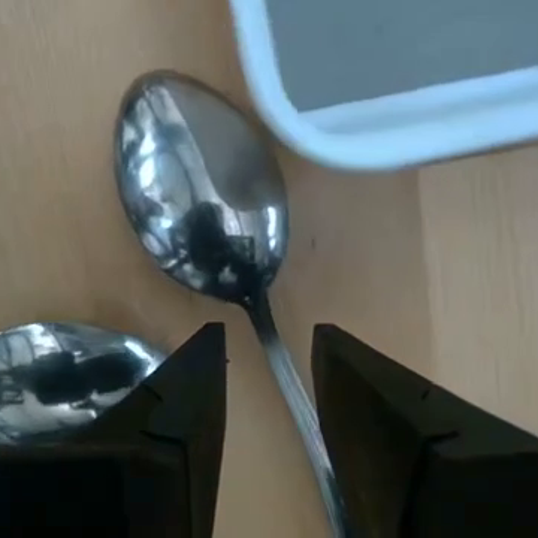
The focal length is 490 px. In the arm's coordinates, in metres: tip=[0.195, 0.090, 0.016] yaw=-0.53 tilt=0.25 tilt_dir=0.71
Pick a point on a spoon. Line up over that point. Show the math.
Spoon: pixel (198, 166)
Going straight down, the gripper lands at: (256, 328)
Gap right in the picture ≈ -0.015 m
Gap up in the picture ≈ 0.042 m
Picture right, in the arm's axes = (cos(yaw), sin(yaw)) = (cos(-0.53), sin(-0.53)) = (0.863, -0.506)
Picture up, in the arm's axes = (-sin(yaw), cos(yaw)) = (0.506, 0.863)
Move = gap right × picture right + gap up × picture up = -0.015 × (0.863, -0.506) + 0.042 × (0.506, 0.863) = (0.008, 0.044) m
New position = tip + move = (0.195, 0.090) + (0.008, 0.044) = (0.203, 0.134) m
Length of the move = √(0.008² + 0.044²) = 0.045 m
Lined up before the move (within 0.02 m)? 0.045 ≥ 0.02, so no
